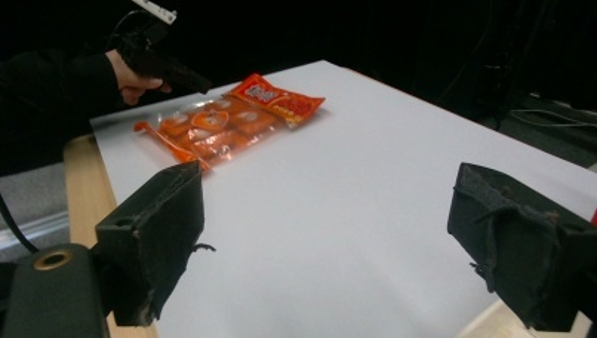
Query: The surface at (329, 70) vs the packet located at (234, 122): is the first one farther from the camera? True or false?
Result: true
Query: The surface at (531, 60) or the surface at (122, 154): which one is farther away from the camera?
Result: surface at (531, 60)
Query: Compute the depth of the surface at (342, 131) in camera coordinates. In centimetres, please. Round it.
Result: 49
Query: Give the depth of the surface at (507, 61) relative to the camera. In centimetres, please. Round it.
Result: 165
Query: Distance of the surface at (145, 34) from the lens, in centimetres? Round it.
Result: 45
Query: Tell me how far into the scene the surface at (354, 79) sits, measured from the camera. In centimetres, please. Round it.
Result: 66
